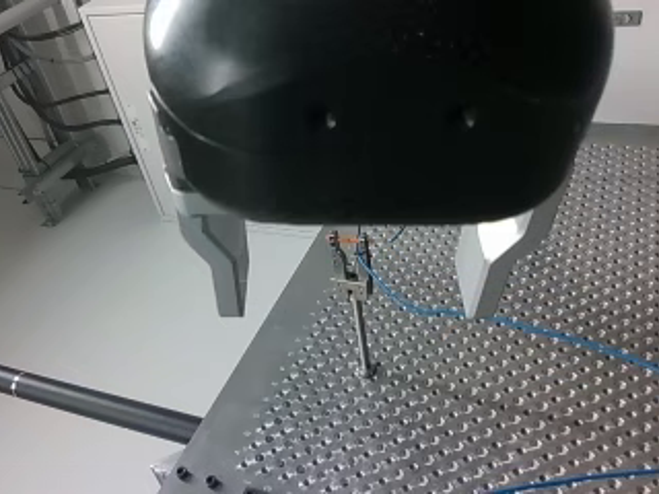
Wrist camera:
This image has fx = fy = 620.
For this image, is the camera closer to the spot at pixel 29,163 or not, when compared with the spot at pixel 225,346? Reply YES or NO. NO
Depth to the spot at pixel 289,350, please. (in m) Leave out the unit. 0.64
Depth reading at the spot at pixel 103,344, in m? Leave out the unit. 1.71
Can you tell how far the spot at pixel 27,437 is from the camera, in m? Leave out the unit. 1.55
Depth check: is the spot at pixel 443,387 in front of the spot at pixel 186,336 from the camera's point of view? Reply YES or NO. YES
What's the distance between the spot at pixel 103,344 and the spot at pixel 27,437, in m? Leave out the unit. 0.30
